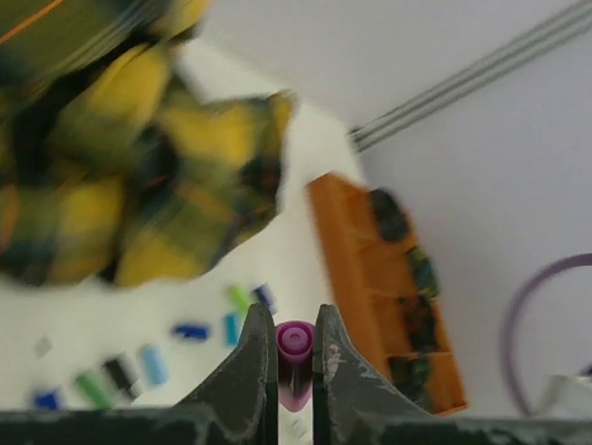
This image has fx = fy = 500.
Question: How far from the camera would you say the spot at pixel 452,137 is? No need to be exact.
Answer: Approximately 0.89 m.

Question: How much is the distance from the spot at pixel 518,321 to the spot at pixel 66,54? No need to be exact.
Answer: I get 0.74 m.

Question: What is the distance between the camera and the spot at pixel 375,218? No need to be exact.
Answer: It's 0.73 m away.

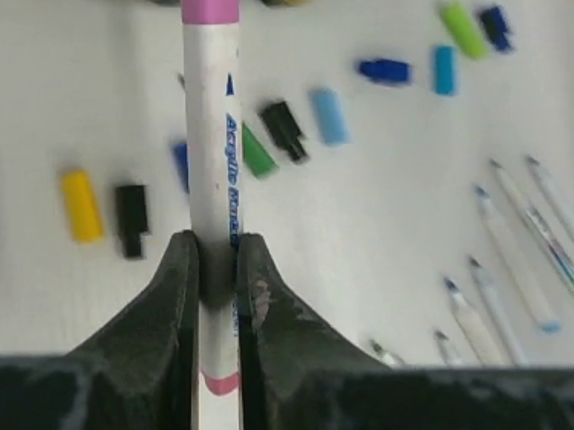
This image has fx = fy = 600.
Question: How far from the camera would you say the spot at pixel 490,286 is? No need to be exact.
Answer: Approximately 0.39 m.

Question: How much is the distance from the spot at pixel 215,42 to the spot at pixel 84,94? No need to be exact.
Answer: I get 0.16 m.

Question: What is the distance between the camera and the spot at pixel 398,9? No need to be exact.
Answer: It's 0.37 m away.

